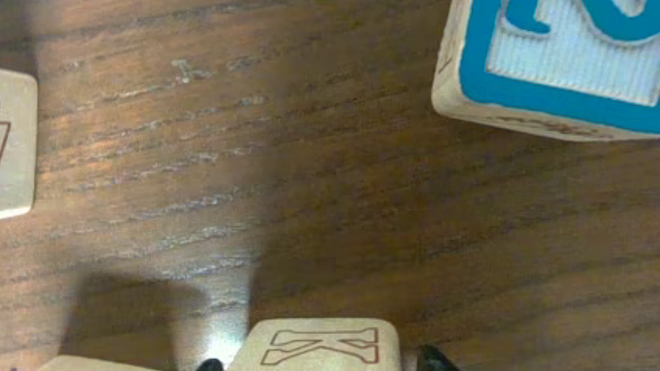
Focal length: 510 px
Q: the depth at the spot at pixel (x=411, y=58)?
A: 104 mm.
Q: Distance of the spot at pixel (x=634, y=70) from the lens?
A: 70 mm.
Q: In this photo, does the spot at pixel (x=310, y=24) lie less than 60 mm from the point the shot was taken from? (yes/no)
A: No.
